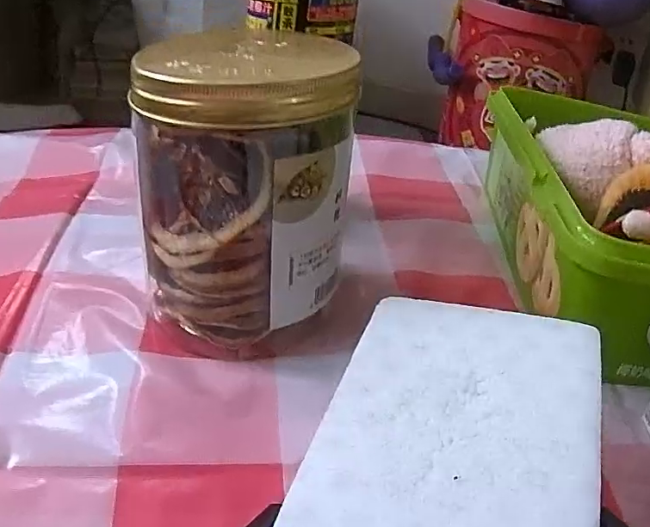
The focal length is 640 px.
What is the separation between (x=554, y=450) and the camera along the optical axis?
0.417 ft

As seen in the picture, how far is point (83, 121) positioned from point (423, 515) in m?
1.33

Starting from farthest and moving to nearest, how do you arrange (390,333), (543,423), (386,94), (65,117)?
1. (386,94)
2. (65,117)
3. (390,333)
4. (543,423)

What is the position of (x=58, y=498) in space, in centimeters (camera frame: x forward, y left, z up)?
(18.3, 8.8, -7.0)

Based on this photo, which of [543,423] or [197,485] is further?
[197,485]

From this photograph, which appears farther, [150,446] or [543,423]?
[150,446]

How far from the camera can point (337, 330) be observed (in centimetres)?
26.1

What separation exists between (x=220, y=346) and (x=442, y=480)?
0.14 metres

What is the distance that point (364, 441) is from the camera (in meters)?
0.14

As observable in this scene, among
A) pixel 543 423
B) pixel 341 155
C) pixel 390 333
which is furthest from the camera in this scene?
pixel 341 155

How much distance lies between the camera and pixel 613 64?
3.621ft

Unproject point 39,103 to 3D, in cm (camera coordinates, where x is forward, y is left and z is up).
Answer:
(128.9, 63.2, 36.6)

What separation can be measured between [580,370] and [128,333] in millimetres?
177

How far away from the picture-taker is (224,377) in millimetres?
235

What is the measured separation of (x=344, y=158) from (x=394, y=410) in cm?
11.2

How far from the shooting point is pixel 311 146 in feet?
0.69

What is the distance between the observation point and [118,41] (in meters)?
1.18

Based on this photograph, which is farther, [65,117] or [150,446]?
[65,117]

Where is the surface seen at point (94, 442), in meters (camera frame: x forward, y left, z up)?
(0.204, 0.080, -0.057)

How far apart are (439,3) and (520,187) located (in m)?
1.07

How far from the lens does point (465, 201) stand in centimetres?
37.8

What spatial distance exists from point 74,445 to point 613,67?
1181mm

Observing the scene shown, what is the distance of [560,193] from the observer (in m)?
0.24
